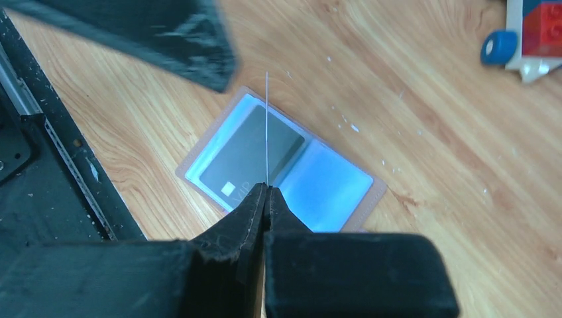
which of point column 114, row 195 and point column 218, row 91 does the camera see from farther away point column 114, row 195
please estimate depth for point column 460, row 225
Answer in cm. roughly 22.6 centimetres
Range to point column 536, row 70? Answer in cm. roughly 21.4 centimetres
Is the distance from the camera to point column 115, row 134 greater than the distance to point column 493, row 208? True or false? true
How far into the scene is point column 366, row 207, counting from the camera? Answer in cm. roughly 23.7 centimetres
